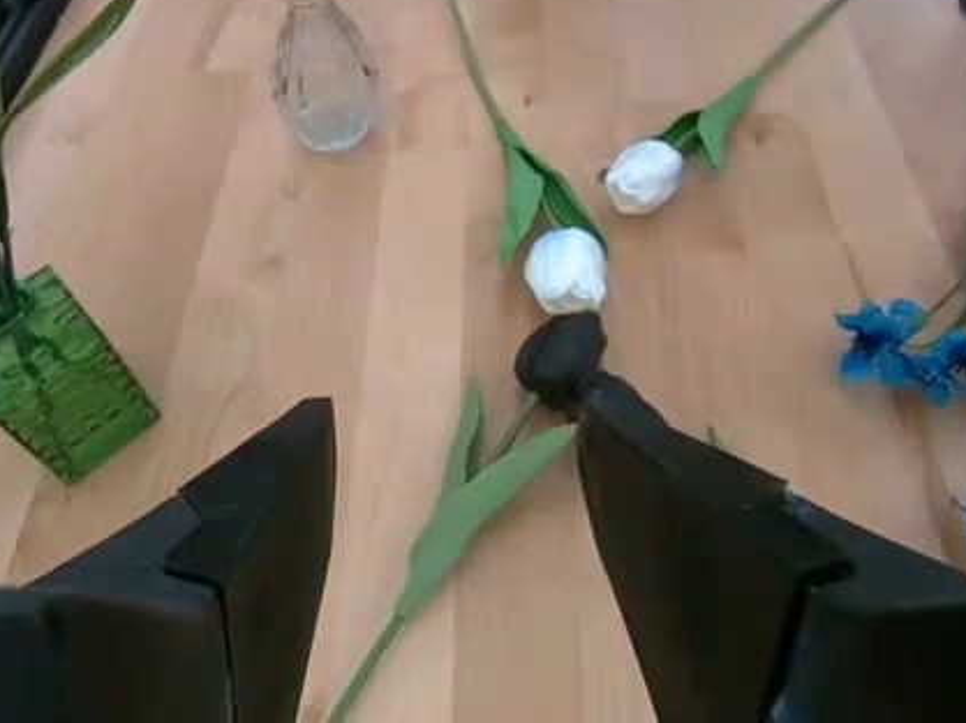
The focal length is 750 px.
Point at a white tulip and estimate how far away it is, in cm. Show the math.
Location: (567, 257)
Edges: (525, 271), (604, 271)
Size in the image = 604 - 525 = 79 px
Real size ≈ 3.6 cm
Distance = focal length · real size / size in the image = 750 · 3.6 / 79 = 34.2 cm
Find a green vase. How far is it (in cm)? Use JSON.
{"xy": [54, 386], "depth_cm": 29.4}
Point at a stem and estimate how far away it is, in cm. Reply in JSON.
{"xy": [394, 627], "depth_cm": 28.6}
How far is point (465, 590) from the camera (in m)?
0.295
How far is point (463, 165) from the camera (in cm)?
43.0
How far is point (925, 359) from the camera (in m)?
0.306
